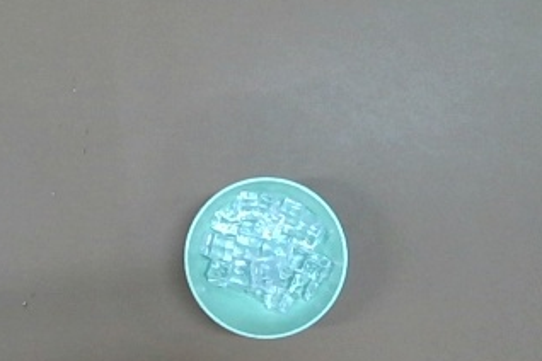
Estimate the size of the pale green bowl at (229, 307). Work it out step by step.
Actual size ≈ 13.5 cm
Edge pixels: (184, 257), (346, 257)
Size in pixels = 346 - 184 = 162 px
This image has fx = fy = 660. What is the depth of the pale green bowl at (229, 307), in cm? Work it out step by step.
Depth = focal length · actual size / size in pixels = 660 · 13.5 / 162 = 55.0 cm
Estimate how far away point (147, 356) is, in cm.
61.8
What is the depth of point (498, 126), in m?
0.572
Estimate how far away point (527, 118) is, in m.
0.570
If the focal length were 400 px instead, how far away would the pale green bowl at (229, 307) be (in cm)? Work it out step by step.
Depth = focal length · actual size / size in pixels = 400 · 13.5 / 162 = 33.3 cm
